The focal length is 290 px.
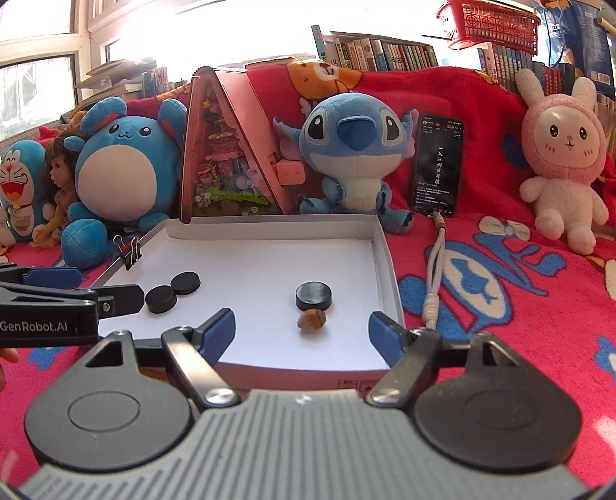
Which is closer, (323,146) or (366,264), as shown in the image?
(366,264)

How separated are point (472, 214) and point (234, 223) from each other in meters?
0.373

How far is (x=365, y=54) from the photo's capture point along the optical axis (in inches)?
17.22

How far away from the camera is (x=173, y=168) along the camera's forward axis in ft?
1.358

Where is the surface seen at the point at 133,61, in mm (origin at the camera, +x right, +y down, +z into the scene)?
(-363, -391, 433)

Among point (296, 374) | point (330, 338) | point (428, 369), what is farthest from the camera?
point (330, 338)

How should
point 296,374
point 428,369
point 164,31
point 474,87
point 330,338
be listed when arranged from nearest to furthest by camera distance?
point 428,369 < point 296,374 < point 330,338 < point 474,87 < point 164,31

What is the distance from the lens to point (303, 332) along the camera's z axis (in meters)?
0.237

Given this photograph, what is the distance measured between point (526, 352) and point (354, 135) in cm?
30.4

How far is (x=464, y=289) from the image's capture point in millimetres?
262

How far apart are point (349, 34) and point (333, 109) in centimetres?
24.5

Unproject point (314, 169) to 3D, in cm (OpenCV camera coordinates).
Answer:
(1.4, -11.0, 40.7)

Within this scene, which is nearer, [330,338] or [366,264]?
[330,338]

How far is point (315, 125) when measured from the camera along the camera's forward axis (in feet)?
1.162

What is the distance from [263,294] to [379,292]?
116 mm

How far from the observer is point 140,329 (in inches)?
9.45

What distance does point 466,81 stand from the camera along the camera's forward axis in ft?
1.185

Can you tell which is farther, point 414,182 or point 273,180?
point 414,182

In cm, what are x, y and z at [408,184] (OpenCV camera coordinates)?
(17.1, -10.1, 44.6)

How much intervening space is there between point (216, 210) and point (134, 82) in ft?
1.150

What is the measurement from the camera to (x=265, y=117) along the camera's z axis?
1.408 feet

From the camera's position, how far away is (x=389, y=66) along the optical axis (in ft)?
1.446

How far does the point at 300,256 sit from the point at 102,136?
1.235 feet
